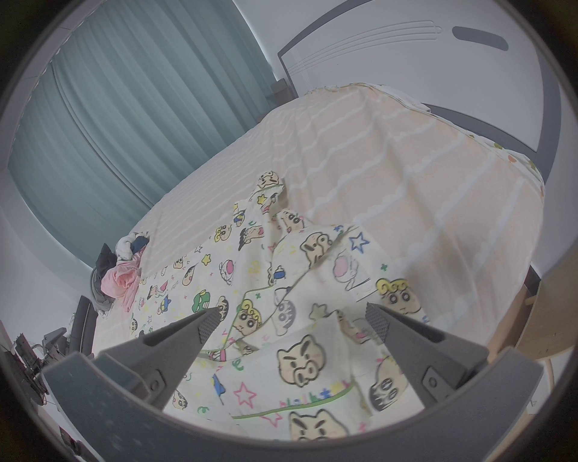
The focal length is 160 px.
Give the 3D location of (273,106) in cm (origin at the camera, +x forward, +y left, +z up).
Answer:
(126.1, 14.5, 121.5)

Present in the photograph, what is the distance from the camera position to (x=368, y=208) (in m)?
0.205

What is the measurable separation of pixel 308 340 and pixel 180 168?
1693 millimetres

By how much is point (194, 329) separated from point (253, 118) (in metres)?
1.728

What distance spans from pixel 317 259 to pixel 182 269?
31.5 cm

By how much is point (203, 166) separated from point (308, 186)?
1072mm

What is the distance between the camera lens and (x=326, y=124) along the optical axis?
328 mm

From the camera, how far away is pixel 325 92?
0.508m

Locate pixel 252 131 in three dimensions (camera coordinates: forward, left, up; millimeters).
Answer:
(930, 248, 672)

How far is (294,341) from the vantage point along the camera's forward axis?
0.125 metres

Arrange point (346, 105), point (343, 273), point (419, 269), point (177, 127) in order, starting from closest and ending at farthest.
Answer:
point (419, 269) < point (343, 273) < point (346, 105) < point (177, 127)

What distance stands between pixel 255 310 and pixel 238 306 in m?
0.025

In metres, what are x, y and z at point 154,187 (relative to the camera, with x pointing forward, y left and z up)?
(1.222, 1.340, 0.430)

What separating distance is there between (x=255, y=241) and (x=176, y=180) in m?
1.566

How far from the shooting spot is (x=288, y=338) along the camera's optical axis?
0.425ft

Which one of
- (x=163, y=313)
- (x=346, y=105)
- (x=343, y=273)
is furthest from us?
(x=346, y=105)

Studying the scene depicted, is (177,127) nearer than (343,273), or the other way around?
(343,273)

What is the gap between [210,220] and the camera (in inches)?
16.10

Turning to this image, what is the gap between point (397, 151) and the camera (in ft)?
0.694

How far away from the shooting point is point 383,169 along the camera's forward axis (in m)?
0.224

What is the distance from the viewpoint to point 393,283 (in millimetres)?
136

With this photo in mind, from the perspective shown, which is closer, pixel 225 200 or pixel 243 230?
pixel 243 230

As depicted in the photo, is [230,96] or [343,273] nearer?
[343,273]
